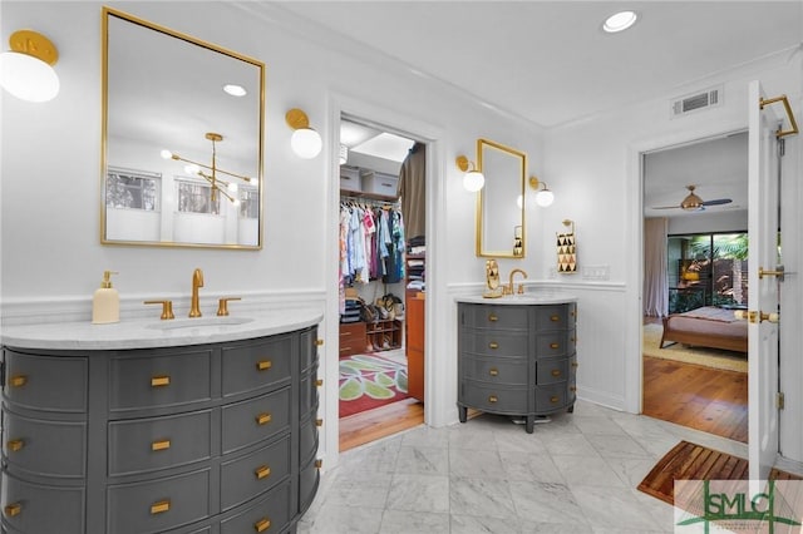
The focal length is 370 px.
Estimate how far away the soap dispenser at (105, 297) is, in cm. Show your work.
Edges: (106, 270), (105, 324)
Actual span ≈ 20.6 cm
Span in pixels = √((106 - 105)² + (324 - 270)²) = 54 px
Depth = focal length × actual span / span in pixels = 370 × 20.6 / 54 = 141.1 cm
